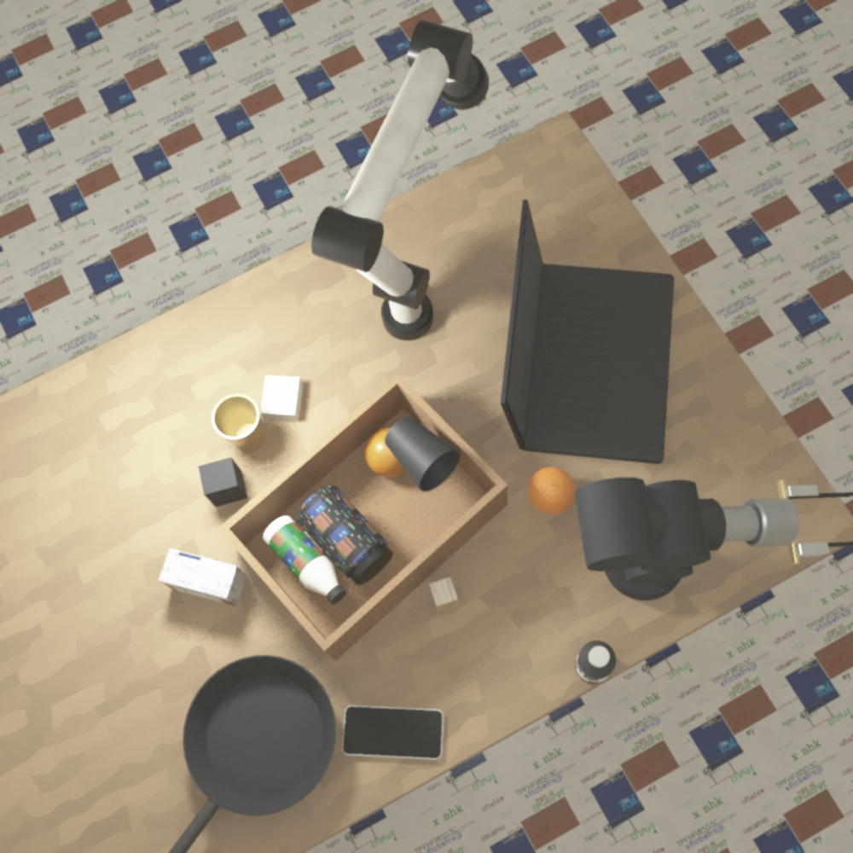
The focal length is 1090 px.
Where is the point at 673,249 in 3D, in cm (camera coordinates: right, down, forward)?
(59.5, -42.7, 263.0)

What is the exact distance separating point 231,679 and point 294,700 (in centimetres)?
10.6

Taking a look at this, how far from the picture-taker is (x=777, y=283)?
8.472 feet

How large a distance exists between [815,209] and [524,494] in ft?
4.24

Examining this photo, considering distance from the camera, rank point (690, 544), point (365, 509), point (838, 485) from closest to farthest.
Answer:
point (690, 544)
point (365, 509)
point (838, 485)

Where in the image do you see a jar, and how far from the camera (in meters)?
(344, 535), 1.696 meters

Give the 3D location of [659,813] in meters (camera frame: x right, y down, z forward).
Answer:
(0.474, 0.785, 2.215)

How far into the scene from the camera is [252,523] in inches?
69.95

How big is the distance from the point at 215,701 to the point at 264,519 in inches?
11.80

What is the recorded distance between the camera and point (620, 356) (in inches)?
74.24

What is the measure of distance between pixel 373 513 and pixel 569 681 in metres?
0.42

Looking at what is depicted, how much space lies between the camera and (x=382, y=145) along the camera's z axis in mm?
1501

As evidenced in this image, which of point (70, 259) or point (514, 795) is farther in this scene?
point (70, 259)

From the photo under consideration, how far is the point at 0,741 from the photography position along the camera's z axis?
175.2 cm

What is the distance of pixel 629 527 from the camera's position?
1.47m

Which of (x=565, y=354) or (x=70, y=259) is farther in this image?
(x=70, y=259)

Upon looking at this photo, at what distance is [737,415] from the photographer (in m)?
1.85

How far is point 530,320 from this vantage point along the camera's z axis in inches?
72.36

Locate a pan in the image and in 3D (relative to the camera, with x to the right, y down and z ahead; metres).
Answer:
(256,739), at (-0.269, 0.493, 1.722)
